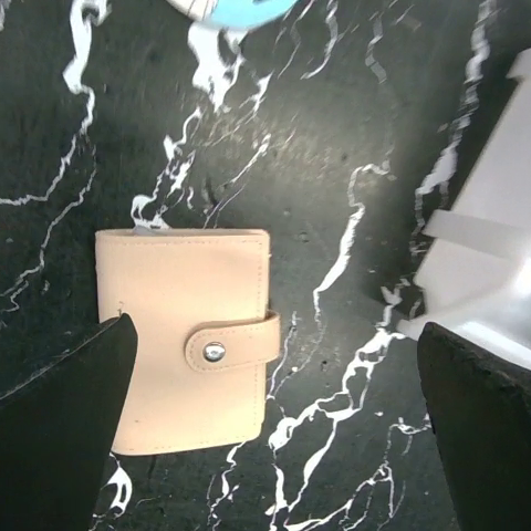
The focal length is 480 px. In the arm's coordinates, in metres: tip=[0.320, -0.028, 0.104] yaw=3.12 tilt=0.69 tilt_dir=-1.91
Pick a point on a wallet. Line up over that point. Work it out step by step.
Wallet: pixel (183, 277)
Spot straight below the gripper: (235, 276)
Gap right in the image ≈ -0.023 m
Gap up in the image ≈ 0.002 m
Image right, in the arm's axes = (cos(yaw), sin(yaw)) = (cos(3.12), sin(3.12)) = (-1.000, 0.022)
Image up, in the arm's axes = (-sin(yaw), cos(yaw)) = (-0.022, -1.000)
Move = gap right * image right + gap up * image up = -0.023 * (-1.000, 0.022) + 0.002 * (-0.022, -1.000) = (0.023, -0.003) m
Target = tip + move = (0.320, -0.028) + (0.023, -0.003) = (0.343, -0.031) m
Distance to move = sqrt(0.023^2 + (-0.003)^2) = 0.023 m
Lined up before the move (within 0.02 m)? 0.023 >= 0.02, so no
